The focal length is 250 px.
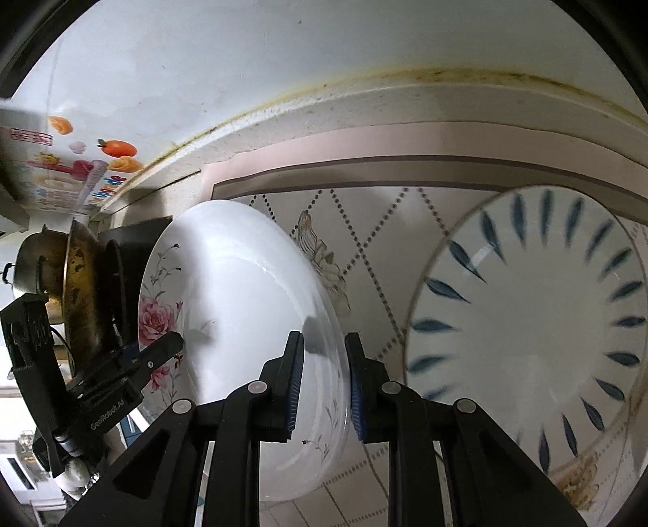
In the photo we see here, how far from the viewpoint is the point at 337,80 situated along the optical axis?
0.13 metres

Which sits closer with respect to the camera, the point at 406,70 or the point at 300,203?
the point at 406,70

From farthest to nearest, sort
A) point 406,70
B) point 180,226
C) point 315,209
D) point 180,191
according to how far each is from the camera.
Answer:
1. point 180,191
2. point 315,209
3. point 180,226
4. point 406,70

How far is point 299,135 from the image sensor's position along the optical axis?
18.8cm

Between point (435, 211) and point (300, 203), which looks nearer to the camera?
point (435, 211)

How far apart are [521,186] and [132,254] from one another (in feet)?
1.70

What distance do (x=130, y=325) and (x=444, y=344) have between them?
1.282ft

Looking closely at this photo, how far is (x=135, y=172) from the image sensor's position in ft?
0.93

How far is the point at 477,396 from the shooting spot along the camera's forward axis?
12.8 cm

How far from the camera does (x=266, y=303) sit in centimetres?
14.7

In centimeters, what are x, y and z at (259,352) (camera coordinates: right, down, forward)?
(-4.1, 5.0, 15.3)

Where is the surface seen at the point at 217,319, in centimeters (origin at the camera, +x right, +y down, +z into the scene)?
(-7.8, 3.2, 17.0)

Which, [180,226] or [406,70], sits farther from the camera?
[180,226]

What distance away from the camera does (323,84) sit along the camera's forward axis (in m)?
0.13

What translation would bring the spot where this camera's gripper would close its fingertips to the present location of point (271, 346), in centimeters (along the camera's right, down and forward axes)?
(-3.3, 0.7, 1.8)

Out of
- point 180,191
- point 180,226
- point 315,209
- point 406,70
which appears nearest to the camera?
point 406,70

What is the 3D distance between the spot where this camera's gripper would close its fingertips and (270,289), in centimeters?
4.6

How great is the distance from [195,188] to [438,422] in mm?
330

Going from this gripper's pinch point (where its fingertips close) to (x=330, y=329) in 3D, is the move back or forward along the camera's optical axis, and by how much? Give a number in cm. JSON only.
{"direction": "back", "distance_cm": 3.1}

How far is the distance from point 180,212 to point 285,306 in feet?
0.82

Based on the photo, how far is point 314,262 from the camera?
0.623 feet

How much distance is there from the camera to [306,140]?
19.3cm

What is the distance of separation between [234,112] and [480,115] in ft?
0.63

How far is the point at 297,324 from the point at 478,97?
17.8 cm

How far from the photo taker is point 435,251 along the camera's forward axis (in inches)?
5.84

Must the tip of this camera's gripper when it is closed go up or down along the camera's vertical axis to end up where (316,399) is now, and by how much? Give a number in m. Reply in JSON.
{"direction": "down", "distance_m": 0.034}

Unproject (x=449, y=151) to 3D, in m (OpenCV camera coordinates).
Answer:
(0.087, -0.085, 0.140)
